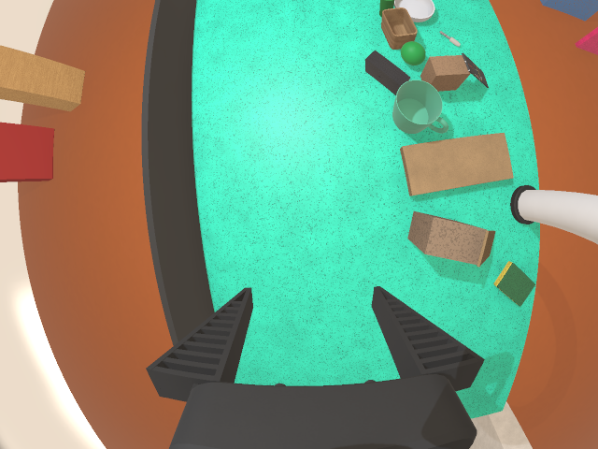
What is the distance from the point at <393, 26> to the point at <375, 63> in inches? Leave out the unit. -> 6.4
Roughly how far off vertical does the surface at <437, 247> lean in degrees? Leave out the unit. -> 90
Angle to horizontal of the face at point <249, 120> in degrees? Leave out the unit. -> 0
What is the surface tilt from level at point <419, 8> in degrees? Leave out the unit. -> 1
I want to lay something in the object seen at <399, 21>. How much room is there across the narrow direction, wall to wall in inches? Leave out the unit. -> 2.1
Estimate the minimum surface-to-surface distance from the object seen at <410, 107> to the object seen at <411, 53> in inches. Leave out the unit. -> 3.0
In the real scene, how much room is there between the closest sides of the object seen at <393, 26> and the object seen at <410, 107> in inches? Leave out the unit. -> 5.0
